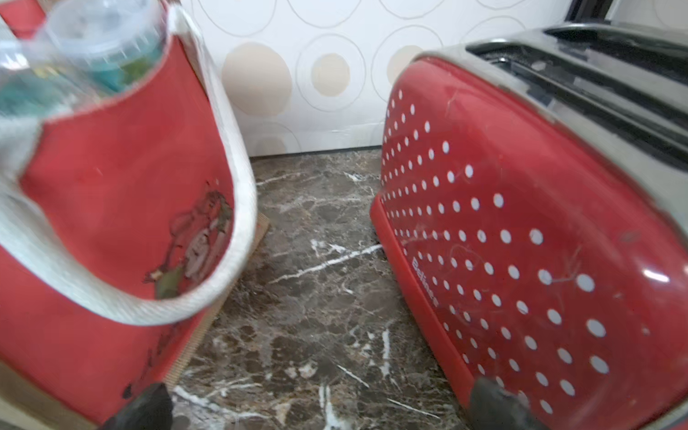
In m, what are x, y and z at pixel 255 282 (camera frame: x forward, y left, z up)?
(0.327, 0.098, -0.069)

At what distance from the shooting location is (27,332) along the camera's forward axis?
5.40 inches

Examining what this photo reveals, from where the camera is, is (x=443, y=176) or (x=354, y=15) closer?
(x=443, y=176)

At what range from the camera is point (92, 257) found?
0.140 meters

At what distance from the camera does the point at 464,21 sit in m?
0.422

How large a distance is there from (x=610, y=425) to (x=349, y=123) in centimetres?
44.5

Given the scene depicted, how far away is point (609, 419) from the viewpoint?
0.446 feet

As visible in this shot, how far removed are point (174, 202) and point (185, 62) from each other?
8.1 cm

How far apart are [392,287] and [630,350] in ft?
0.682

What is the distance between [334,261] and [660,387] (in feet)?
0.846

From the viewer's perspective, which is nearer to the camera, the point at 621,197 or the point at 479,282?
the point at 621,197

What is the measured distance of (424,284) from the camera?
0.859 ft

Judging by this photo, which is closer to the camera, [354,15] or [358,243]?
[358,243]

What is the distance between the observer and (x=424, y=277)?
0.850 ft

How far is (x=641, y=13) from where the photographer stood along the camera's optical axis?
363mm

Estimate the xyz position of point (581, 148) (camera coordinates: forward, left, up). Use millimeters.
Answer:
(136, -98, 26)

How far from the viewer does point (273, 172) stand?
1.507ft
